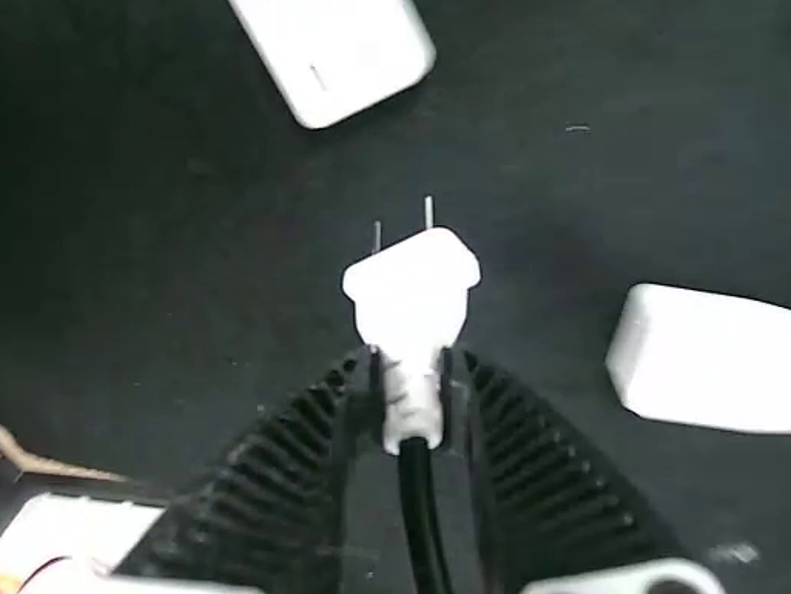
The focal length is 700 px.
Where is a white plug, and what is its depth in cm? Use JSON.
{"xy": [703, 358], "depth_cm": 17.7}
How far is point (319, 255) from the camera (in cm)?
19.0
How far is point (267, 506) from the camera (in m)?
0.09
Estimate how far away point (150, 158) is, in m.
0.18
